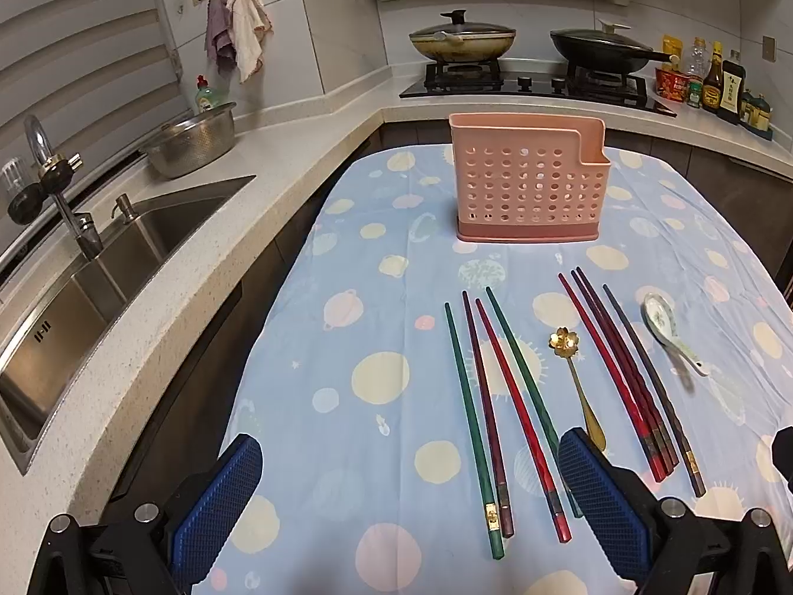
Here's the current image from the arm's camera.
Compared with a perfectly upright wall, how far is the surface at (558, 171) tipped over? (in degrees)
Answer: 1 deg
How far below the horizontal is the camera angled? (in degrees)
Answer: 42 deg
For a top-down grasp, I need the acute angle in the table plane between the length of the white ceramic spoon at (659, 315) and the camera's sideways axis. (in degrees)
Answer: 81 deg
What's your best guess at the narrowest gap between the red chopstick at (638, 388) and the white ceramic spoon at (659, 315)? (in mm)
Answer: 36 mm
